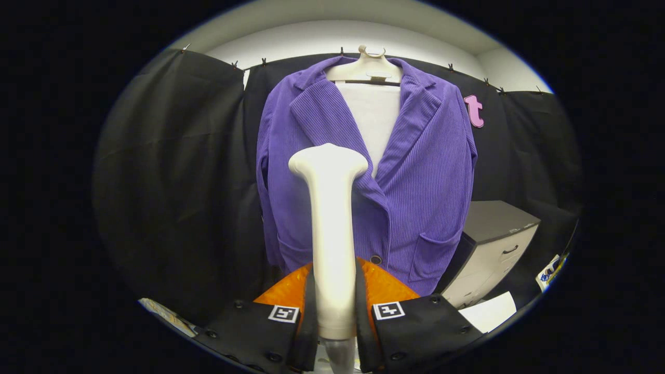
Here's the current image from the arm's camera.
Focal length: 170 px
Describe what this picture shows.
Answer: A gripper holds a cream-coloured tool with a wide head in front of a purple ribbed jacket on a hanger, with black curtains and a small cabinet behind.
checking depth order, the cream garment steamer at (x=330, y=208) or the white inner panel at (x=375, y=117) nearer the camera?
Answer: the cream garment steamer
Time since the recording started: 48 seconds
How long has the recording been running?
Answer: 48 seconds
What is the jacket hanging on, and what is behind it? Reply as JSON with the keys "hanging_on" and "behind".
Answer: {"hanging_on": "hanger", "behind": "black curtain"}
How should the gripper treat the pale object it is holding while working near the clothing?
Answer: Keep a firm, steady grip on its long body and move it slowly so it doesn't snag the fabric.
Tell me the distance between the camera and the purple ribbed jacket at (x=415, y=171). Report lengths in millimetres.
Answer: 268 millimeters
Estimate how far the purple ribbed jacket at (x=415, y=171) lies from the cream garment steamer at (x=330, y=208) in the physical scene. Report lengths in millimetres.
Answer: 207 millimeters
